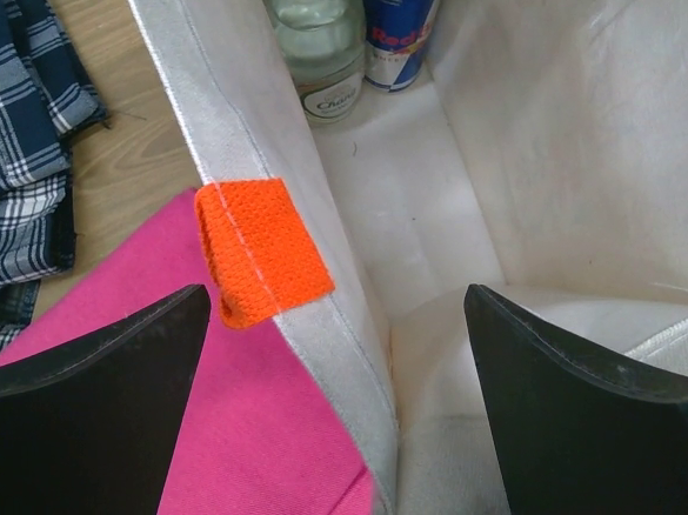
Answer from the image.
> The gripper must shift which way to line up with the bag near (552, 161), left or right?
The answer is right.
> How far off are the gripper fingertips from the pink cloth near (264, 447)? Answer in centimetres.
21.8 cm in a straight line.
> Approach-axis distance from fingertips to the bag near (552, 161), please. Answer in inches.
Approximately 4.3 in.
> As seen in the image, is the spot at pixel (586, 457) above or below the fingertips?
In the image, the spot at pixel (586, 457) is below the fingertips.
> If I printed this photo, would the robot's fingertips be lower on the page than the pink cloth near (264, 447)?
No.
